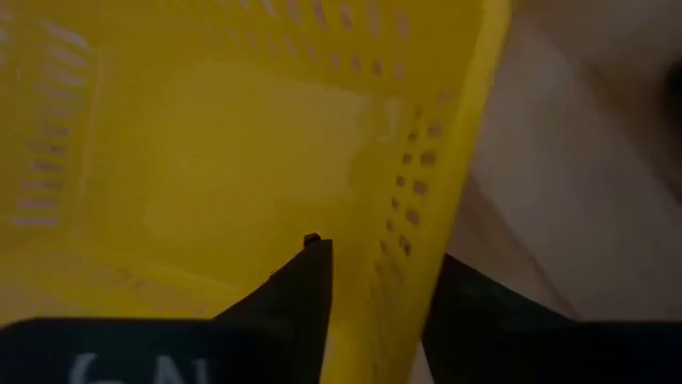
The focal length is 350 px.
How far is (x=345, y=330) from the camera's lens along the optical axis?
12.0 cm

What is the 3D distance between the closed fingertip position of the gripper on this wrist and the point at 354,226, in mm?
16

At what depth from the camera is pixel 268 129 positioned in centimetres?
12.7

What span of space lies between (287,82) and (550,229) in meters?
0.104

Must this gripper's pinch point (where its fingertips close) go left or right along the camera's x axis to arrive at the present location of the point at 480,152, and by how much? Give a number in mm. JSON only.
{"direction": "right", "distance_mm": 37}

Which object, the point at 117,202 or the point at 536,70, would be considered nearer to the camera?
the point at 536,70

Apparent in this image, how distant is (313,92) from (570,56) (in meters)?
0.087

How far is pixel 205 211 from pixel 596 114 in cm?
14.2

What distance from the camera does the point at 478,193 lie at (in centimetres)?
11.8

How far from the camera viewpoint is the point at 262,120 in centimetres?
12.7

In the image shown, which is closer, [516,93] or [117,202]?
[516,93]

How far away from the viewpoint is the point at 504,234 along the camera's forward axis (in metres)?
0.117

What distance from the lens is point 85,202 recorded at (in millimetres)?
142

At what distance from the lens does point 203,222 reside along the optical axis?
0.133 metres

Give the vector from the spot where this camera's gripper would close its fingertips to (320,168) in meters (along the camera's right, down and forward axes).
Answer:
(-0.019, -0.029, 0.014)

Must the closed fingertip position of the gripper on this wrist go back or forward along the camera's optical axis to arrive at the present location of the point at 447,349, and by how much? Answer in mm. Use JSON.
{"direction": "back", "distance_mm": 32}

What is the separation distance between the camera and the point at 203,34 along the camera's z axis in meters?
0.127

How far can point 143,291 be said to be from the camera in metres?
0.131

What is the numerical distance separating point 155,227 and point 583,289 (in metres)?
0.158

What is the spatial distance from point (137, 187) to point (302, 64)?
82mm

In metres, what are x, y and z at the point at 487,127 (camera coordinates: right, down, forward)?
(0.049, -0.023, 0.117)

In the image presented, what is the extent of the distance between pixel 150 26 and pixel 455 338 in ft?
0.487

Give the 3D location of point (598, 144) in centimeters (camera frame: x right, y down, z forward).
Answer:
(8.4, -1.7, 11.2)

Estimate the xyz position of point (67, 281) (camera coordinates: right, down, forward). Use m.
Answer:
(-0.106, 0.033, 0.130)

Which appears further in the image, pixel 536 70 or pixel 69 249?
pixel 69 249
